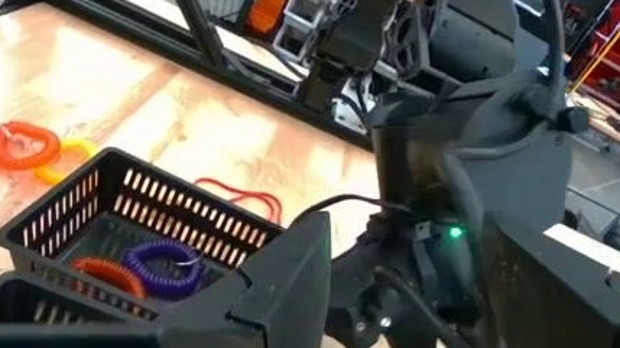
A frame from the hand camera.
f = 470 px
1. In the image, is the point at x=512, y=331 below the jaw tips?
Yes.
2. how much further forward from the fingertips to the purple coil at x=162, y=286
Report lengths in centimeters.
Around 17.5 cm to go.
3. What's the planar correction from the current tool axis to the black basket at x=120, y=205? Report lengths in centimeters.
It's 19.5 cm left and 11.1 cm down.
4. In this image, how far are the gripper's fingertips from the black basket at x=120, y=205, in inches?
Looks like 12.5 in.
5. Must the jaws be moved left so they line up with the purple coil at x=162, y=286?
yes
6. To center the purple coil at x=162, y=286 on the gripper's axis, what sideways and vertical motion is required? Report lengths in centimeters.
The gripper should go 14.8 cm left and 14.8 cm down.
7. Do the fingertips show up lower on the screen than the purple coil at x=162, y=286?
No.
